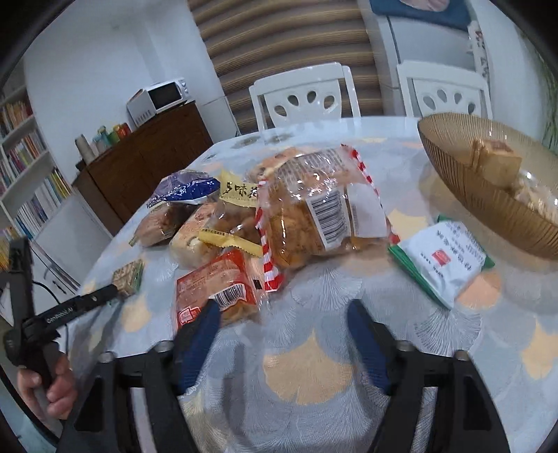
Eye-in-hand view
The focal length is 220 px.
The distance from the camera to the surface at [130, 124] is 117.4 cm.
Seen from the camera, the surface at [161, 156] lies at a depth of 120.8 cm.
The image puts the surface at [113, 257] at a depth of 30.0 cm.
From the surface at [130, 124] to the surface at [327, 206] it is 183.8 cm.
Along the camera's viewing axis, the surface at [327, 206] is 14.9 cm out.
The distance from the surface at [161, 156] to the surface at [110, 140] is 46.5 cm.
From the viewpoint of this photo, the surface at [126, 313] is 19.5 cm away.
